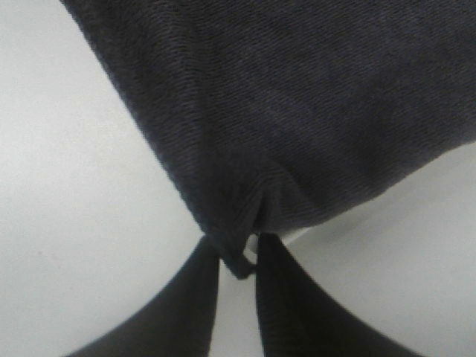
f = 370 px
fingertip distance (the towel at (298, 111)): 6 centimetres
